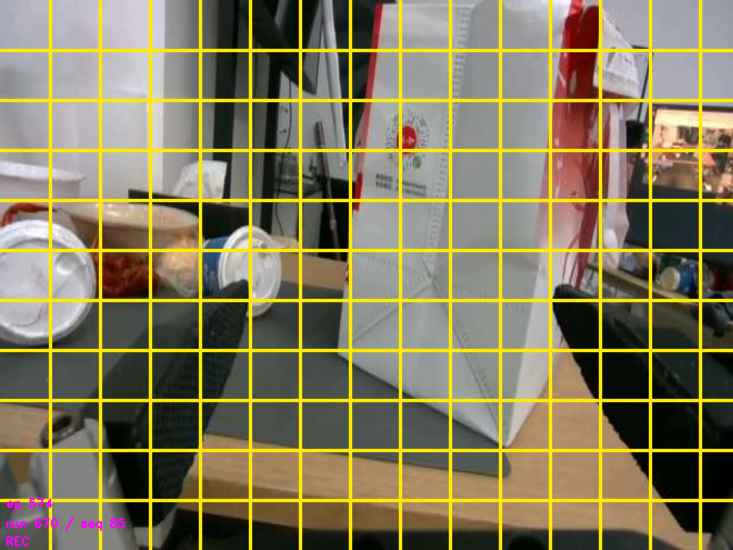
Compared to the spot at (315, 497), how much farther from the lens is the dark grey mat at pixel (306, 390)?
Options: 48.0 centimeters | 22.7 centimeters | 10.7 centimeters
10.7 centimeters

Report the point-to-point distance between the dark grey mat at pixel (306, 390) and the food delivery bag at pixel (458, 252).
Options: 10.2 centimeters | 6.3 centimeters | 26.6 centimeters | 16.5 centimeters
16.5 centimeters

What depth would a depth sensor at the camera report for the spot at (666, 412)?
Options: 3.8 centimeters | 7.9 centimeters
7.9 centimeters

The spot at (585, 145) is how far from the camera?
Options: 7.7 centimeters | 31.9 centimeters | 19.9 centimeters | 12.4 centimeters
31.9 centimeters

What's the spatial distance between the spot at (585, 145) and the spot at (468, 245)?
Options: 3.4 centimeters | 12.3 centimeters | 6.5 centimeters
12.3 centimeters

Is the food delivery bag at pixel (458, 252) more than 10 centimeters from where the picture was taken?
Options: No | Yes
Yes

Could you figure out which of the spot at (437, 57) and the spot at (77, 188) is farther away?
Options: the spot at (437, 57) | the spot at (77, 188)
the spot at (77, 188)

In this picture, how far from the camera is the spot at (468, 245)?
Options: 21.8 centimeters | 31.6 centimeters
31.6 centimeters

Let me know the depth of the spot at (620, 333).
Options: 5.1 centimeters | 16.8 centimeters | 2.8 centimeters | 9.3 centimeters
9.3 centimeters

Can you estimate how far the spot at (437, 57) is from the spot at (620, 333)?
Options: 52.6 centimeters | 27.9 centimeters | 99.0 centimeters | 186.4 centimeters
27.9 centimeters

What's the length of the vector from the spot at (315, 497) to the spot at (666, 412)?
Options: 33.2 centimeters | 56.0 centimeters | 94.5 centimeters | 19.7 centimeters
19.7 centimeters

